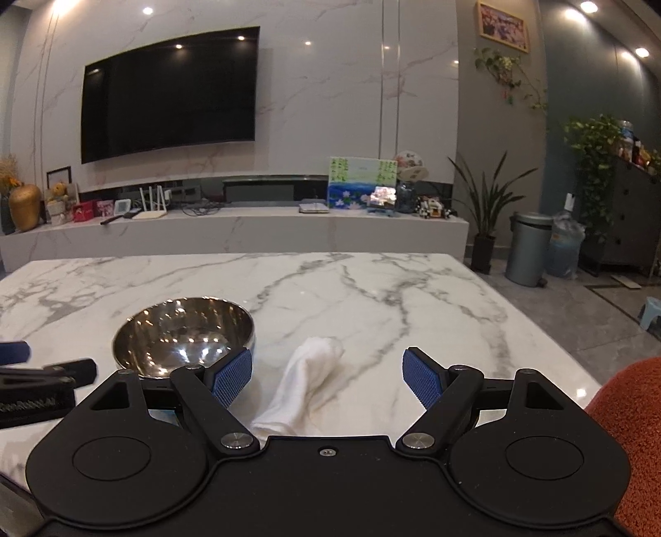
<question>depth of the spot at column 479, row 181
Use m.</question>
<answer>1.73 m</answer>
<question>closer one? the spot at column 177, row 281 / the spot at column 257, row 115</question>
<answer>the spot at column 177, row 281</answer>
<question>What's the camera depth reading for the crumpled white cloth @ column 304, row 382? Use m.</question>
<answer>0.27 m</answer>
